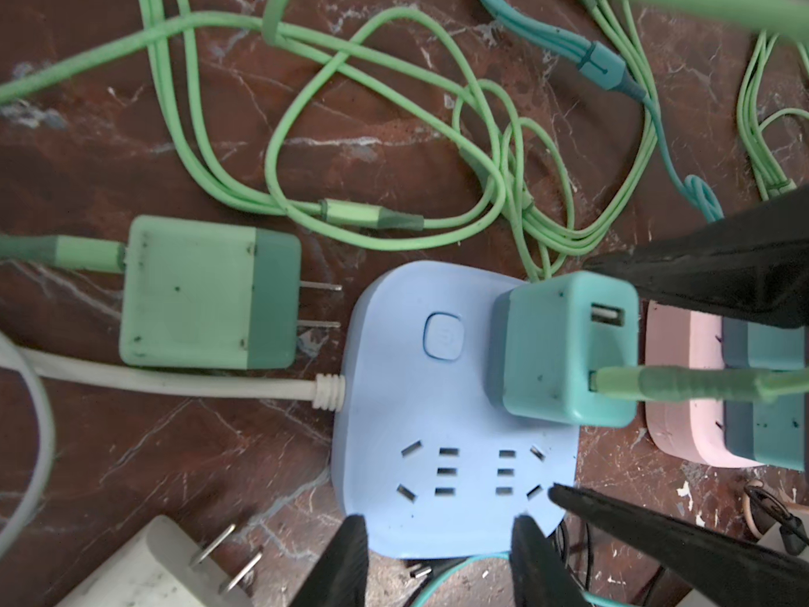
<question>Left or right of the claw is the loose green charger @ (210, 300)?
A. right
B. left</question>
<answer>B</answer>
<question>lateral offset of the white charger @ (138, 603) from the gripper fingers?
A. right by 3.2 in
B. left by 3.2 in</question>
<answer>B</answer>
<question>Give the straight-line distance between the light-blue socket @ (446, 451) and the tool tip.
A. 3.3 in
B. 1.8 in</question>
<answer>B</answer>
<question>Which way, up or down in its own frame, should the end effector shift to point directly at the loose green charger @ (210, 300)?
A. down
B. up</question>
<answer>B</answer>
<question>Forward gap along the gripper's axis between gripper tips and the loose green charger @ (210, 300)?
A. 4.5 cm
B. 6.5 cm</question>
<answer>A</answer>
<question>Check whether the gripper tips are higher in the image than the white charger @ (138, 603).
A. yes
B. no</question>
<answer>A</answer>
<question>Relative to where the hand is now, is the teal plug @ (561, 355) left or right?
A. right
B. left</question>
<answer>A</answer>
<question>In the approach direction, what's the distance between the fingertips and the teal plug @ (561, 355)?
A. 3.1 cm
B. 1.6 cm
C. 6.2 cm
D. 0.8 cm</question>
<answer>A</answer>
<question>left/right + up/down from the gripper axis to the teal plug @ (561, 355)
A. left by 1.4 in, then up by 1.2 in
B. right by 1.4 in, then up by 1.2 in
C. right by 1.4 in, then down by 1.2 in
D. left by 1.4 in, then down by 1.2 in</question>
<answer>B</answer>
